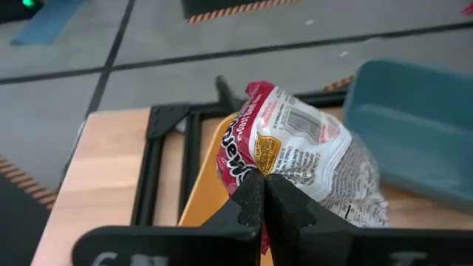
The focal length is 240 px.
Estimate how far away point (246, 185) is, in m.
0.085
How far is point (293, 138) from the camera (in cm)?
11.4
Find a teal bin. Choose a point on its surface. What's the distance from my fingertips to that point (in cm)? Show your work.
Where the fingertips would meet: pixel (261, 177), depth: about 11.0 cm
Teal bin: pixel (408, 108), depth: about 33.4 cm
Ahead = object depth - fingertip depth = 33.4 - 11.0 = 22.4 cm
Right of the fingertips: about 22.8 cm
Down from the fingertips: about -5.8 cm
Total distance = sqrt(ahead^2 + right^2 + down^2) = sqrt(22.4^2 + 22.8^2 + (-5.8)^2) = 32.5 cm
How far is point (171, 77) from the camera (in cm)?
173.2
